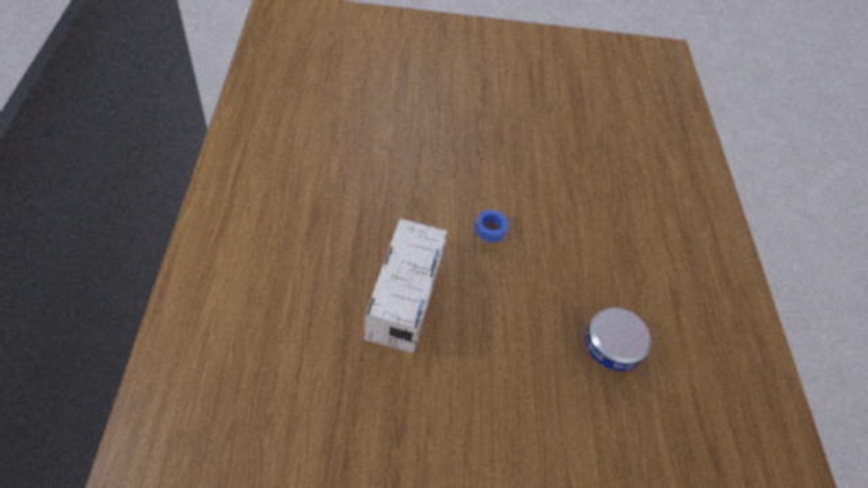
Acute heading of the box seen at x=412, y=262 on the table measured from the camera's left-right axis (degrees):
76
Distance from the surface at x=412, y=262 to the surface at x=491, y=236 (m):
0.164
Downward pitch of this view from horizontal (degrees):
53
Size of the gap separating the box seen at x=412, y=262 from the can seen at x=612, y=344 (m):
0.224
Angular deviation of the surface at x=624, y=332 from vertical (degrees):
90
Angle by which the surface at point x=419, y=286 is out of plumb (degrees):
89
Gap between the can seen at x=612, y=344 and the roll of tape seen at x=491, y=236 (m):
0.185
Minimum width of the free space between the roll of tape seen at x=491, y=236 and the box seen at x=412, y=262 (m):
0.075
